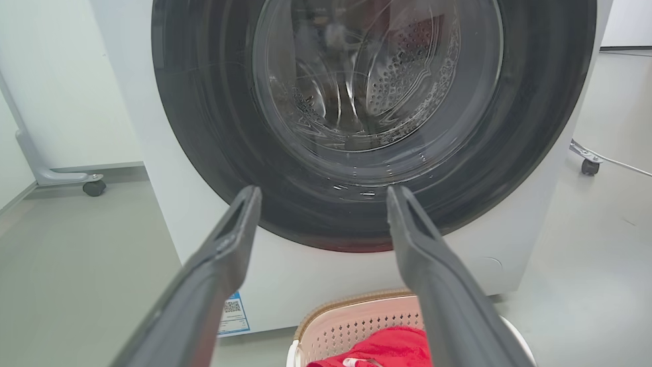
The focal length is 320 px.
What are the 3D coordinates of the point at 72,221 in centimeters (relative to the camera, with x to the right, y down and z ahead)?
(-75.8, 11.4, 94.0)

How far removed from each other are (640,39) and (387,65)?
3.844m

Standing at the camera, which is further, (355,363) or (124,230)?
(124,230)

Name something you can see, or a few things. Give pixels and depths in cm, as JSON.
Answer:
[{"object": "basket", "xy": [348, 331], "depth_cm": 52.3}]

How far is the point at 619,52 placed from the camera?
9.631 feet

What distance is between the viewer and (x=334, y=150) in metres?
0.450

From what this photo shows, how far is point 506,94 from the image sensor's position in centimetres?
40.8

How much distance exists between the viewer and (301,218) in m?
0.443

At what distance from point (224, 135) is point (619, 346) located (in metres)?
0.802

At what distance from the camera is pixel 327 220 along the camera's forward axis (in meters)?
0.451

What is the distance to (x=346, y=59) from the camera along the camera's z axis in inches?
15.77

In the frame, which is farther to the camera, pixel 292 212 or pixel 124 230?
pixel 124 230

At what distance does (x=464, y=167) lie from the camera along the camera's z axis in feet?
1.496

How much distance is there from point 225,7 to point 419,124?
0.940ft

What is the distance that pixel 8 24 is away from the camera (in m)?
0.779

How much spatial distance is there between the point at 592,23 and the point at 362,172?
31.1 cm

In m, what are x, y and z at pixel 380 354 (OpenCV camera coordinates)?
(0.082, 0.259, 0.488)

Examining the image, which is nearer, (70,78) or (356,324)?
(356,324)
